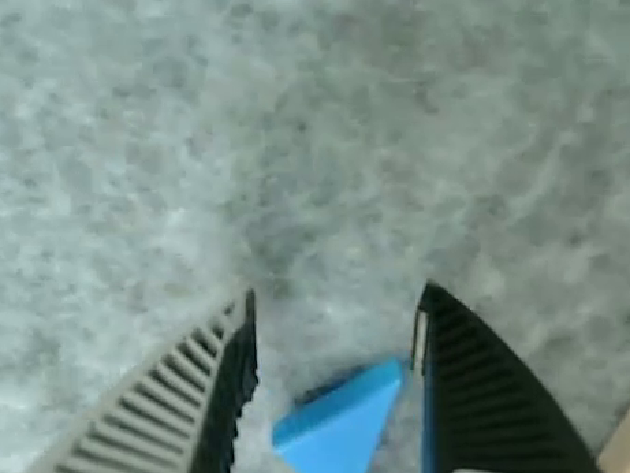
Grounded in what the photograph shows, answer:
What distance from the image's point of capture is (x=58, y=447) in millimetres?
85

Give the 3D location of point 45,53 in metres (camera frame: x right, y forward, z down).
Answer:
(-0.043, 0.099, -0.029)

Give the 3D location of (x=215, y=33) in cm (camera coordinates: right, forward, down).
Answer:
(-1.6, 9.8, -3.2)

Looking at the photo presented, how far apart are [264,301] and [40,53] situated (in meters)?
0.061

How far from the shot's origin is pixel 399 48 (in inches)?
3.96

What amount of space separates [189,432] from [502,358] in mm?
51

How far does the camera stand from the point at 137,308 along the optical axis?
127mm

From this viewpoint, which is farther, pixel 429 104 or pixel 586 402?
pixel 586 402

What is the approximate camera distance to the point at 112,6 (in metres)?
0.095

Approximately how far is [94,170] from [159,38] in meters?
0.027

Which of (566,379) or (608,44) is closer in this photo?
(608,44)

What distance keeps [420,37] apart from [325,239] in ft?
0.134

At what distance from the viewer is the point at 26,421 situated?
0.474 ft

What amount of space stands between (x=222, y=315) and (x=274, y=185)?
0.083 ft

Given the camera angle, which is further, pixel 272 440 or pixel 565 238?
pixel 272 440

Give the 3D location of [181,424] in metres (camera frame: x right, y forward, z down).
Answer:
(-0.019, 0.089, 0.027)

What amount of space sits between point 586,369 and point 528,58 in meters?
0.076

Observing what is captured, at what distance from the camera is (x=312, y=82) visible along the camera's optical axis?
0.337ft

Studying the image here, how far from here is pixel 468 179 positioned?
0.372 feet

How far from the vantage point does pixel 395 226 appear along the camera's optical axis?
118 mm

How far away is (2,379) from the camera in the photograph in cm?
13.7
